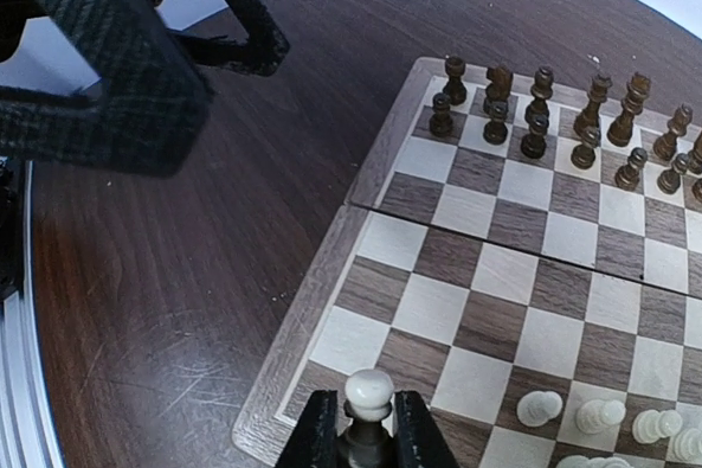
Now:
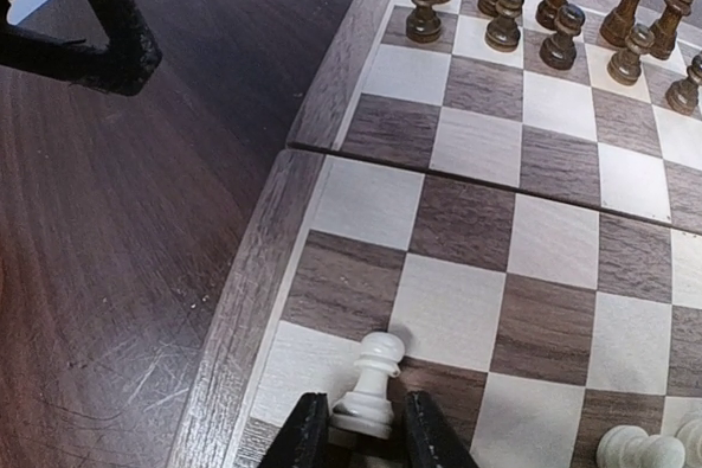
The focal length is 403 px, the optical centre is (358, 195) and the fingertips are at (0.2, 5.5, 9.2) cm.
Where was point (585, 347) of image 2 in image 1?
[515, 339]
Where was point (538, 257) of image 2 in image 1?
[491, 282]
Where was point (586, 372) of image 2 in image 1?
[514, 355]
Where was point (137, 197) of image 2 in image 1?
[237, 225]
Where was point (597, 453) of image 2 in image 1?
[517, 407]
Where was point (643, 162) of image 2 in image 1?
[580, 226]
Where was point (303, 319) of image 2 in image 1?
[347, 305]
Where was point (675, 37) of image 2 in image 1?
[632, 129]
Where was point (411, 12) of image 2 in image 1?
[432, 115]
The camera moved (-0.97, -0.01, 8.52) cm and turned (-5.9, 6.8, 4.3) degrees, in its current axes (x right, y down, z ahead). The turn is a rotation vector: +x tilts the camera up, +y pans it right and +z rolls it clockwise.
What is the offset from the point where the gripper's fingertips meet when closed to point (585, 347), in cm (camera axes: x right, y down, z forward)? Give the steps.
Same point in image 1: (515, 339)
Lens distortion: too large to triangulate
Depth by eye ≈ 9.9 cm
Right of the camera ≈ 6.6 cm
Down from the camera ≈ 4.4 cm
Offset = (right, down, depth) - fingertips = (6.6, 4.4, 9.9) - (0.2, 5.5, 9.2) = (6.4, -1.1, 0.7) cm
Between the fingers? no
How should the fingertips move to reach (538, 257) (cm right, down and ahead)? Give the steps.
Same point in image 1: (491, 282)
Lens distortion: significant, but it mostly cancels in the depth
With the camera's turn undone = (491, 282) rotated by (5.9, -6.8, -4.3) degrees = (442, 229)
Parallax in x = 442 - 538 = -96 px
Pixels from centre = 442 - 358 = 84 px
Depth = (focal length × move right - pixels from centre × move ahead) / parallax = (403 × (-0.97) - 84 × 8.52) / (-96) = (-390.91 - 715.68) / (-96) = -1106.59 / (-96) = 11.5 cm
Right of the camera ≈ 5.6 cm
Down from the camera ≈ 1.9 cm
Offset = (right, down, depth) - fingertips = (5.6, 1.9, 11.5) - (0.2, 5.5, 9.2) = (5.4, -3.6, 2.3) cm
Between the fingers? no
